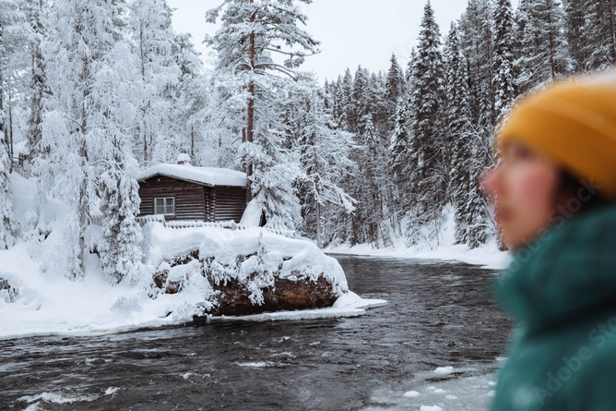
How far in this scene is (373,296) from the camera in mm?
22097

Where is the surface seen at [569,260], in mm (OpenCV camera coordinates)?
(584, 124, 1146)

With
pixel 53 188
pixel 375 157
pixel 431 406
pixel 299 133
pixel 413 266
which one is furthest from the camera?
pixel 375 157

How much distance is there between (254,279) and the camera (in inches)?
738

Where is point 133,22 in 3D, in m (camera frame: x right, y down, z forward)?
(-11.85, -12.39, 36.32)

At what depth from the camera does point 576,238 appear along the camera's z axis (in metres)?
1.15

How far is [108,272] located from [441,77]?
3811cm

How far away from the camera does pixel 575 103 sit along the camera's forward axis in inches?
48.7

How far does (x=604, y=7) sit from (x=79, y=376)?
133 feet

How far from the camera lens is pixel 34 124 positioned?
81.8 feet

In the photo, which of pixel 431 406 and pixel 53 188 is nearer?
pixel 431 406

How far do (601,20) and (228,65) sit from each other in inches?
1093

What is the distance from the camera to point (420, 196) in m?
51.6

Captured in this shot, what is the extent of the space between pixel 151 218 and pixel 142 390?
49.7 feet

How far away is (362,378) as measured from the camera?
9.89m

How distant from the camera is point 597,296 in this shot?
3.72ft

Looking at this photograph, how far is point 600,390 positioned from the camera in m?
1.04

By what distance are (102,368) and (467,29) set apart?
5888cm

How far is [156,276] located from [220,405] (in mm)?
11762

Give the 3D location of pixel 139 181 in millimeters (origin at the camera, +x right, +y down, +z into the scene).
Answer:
(-9929, -1398, 31298)

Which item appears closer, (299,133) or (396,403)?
(396,403)

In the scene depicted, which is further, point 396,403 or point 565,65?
point 565,65

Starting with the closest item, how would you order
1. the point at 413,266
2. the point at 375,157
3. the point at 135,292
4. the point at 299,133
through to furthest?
the point at 135,292 → the point at 413,266 → the point at 299,133 → the point at 375,157
